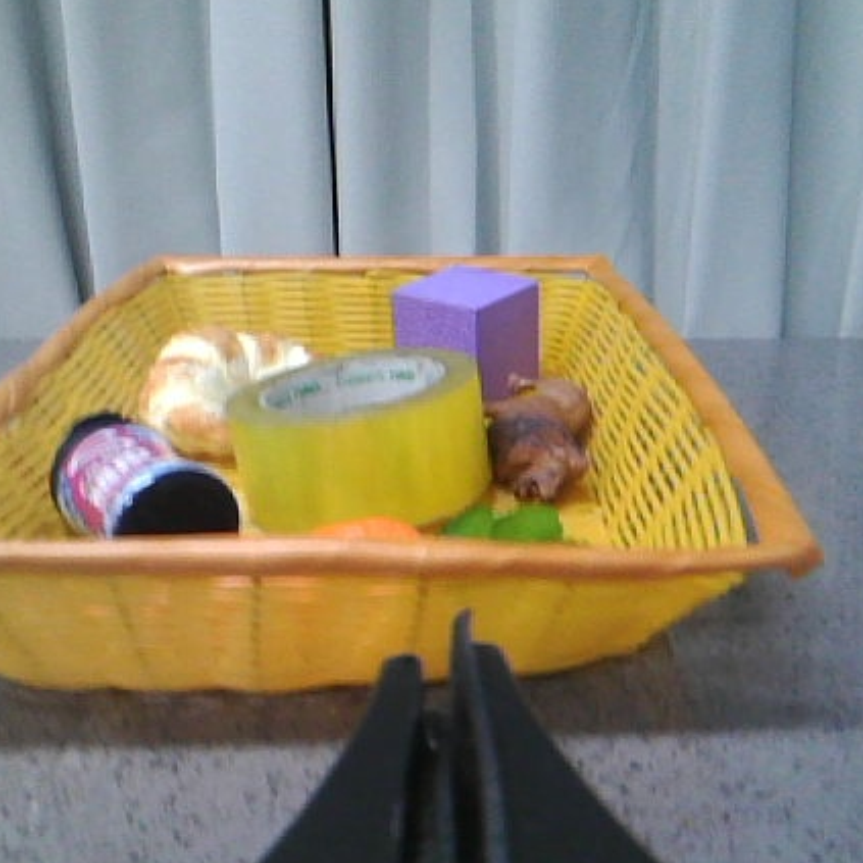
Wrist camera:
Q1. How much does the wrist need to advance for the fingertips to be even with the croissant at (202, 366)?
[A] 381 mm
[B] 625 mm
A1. A

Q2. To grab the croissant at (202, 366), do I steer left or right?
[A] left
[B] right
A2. A

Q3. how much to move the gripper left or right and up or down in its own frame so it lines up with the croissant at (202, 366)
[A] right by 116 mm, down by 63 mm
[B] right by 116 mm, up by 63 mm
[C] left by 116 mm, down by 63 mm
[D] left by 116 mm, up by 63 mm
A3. C

